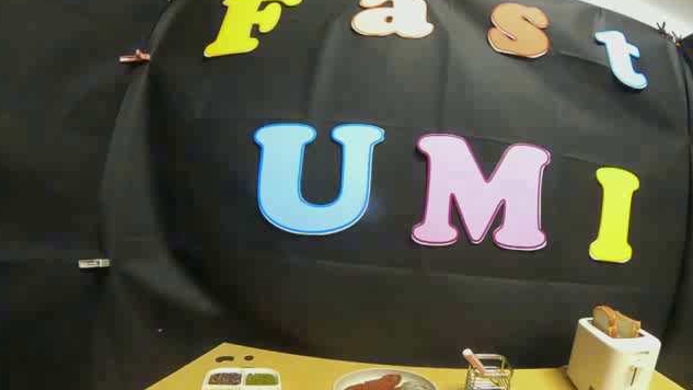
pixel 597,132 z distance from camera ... 0.850 meters
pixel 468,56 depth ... 0.909 meters
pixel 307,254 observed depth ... 0.815 meters
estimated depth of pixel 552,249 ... 0.782 meters
